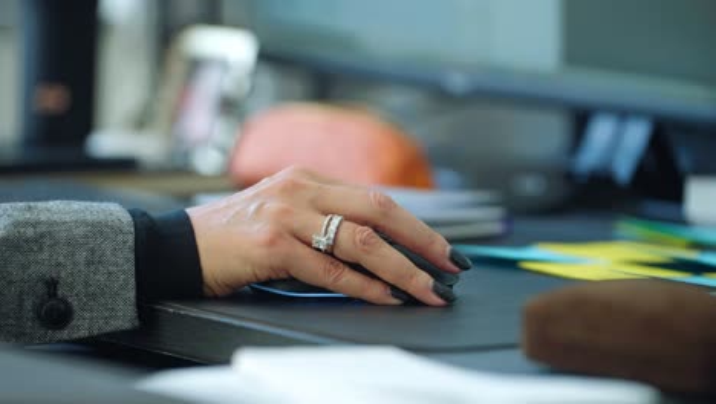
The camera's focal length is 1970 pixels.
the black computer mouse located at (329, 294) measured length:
0.12 m.
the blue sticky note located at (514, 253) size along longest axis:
0.09 m.
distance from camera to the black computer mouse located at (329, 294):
1.13 m.
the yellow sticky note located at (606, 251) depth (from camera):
1.33 m.
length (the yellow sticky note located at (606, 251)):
0.09 m.
